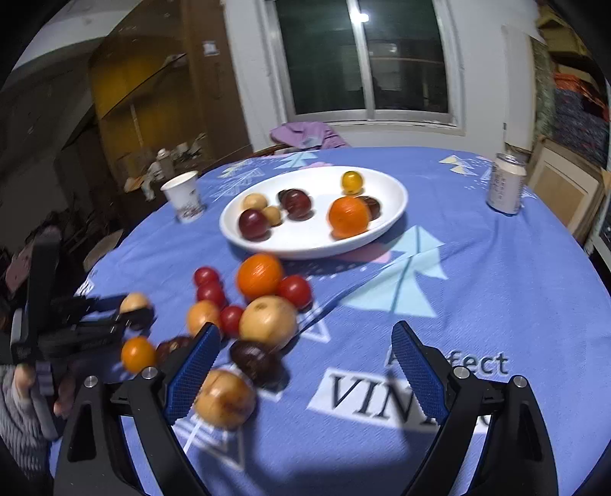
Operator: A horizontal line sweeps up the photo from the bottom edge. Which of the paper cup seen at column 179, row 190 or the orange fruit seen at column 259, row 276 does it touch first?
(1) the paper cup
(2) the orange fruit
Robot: (2) the orange fruit
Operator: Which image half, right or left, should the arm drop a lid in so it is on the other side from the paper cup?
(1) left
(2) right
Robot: (2) right
